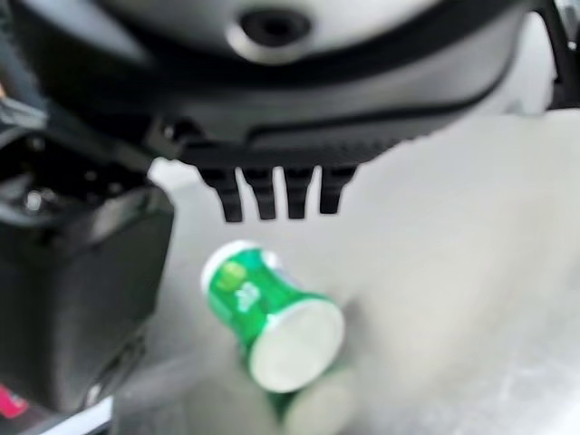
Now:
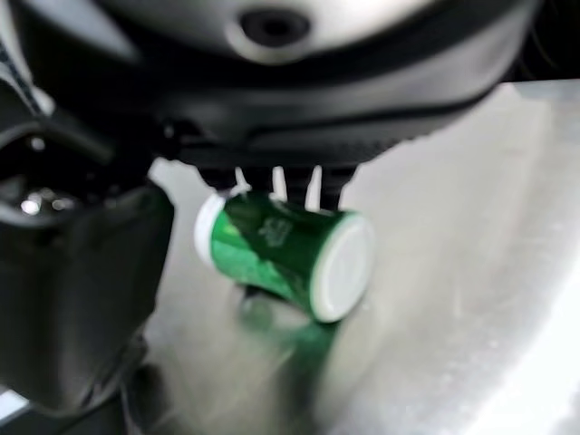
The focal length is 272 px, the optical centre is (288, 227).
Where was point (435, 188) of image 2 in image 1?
[523, 282]
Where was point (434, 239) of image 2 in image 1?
[539, 395]
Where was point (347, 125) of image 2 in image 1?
on the gripper
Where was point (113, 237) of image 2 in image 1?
on the gripper
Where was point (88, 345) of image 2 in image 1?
on the gripper
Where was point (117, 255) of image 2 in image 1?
on the gripper
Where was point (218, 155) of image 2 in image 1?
on the gripper
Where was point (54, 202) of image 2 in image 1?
on the gripper
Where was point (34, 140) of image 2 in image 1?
on the gripper
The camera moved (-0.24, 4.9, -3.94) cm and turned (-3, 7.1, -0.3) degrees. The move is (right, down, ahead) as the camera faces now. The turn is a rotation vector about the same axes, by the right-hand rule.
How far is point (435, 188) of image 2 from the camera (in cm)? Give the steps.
In image 1: (523, 282)
Lens distortion: small
Corrected for the turn = (523, 282) rotated by (3, -7.1, 0.3) degrees = (468, 264)
Shift in y = 264 − 188 = 76 px
Pixels from centre = 264 − 227 = 37 px
Depth = (focal length × move down − pixels from centre × move ahead) ÷ shift = (272 × 4.9 − 37 × (-3.94)) ÷ 76 = (1332.8 − (-145.78)) ÷ 76 = 1478.58 ÷ 76 = 19.5 cm
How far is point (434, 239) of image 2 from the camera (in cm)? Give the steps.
In image 1: (539, 395)
Lens distortion: small
Corrected for the turn = (539, 395) rotated by (3, -7.1, 0.3) degrees = (476, 362)
Shift in y = 362 − 239 = 123 px
Pixels from centre = 362 − 227 = 135 px
Depth = (focal length × move down − pixels from centre × move ahead) ÷ shift = (272 × 4.9 − 135 × (-3.94)) ÷ 123 = (1332.8 − (-531.9)) ÷ 123 = 1864.7 ÷ 123 = 15.2 cm
